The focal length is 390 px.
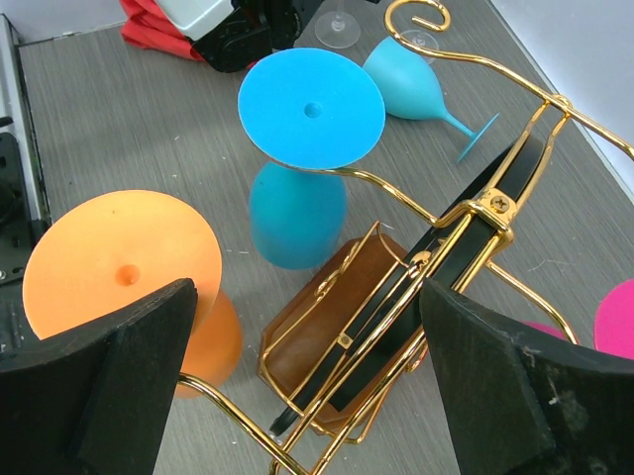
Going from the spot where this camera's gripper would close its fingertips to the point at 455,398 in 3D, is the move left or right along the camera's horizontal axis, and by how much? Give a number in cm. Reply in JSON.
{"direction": "right", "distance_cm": 4.4}

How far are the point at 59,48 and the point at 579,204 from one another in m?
0.74

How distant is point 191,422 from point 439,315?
0.35 meters

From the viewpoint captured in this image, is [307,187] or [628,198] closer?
[307,187]

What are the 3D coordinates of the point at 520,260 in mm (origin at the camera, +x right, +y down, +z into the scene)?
(256, 23, 473)

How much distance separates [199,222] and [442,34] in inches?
23.07

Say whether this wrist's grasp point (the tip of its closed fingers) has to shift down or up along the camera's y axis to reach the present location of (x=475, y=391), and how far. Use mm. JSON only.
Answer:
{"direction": "down", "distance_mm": 21}

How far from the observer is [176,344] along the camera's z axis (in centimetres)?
13.0

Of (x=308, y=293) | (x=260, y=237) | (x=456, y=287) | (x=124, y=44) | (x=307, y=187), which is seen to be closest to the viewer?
(x=456, y=287)

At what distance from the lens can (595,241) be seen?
1.600ft

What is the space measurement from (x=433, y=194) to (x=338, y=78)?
325 mm

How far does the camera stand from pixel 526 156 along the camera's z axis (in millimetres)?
193

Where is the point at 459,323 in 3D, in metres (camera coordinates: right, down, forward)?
(0.042, 0.023, 0.110)

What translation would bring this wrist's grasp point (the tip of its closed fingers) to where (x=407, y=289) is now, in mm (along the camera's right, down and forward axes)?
(41, 1, 8)

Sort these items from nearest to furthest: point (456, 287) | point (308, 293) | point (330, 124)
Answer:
point (456, 287), point (330, 124), point (308, 293)

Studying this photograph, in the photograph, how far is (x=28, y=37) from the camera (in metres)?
0.59

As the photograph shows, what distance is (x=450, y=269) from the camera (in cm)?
15.9

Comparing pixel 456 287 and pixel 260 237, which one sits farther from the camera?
pixel 260 237

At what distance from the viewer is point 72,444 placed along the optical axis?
0.07m

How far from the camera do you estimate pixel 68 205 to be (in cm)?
46.5

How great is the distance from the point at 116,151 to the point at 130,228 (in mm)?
389

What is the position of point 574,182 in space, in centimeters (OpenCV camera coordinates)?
(35.2, -8.0, 51.7)

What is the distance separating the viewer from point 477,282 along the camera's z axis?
46.1 cm

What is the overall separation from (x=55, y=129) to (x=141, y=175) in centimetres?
13.7

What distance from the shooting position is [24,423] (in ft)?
0.21

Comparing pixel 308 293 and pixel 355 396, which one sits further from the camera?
pixel 308 293

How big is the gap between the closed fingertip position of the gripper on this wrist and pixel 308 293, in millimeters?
287
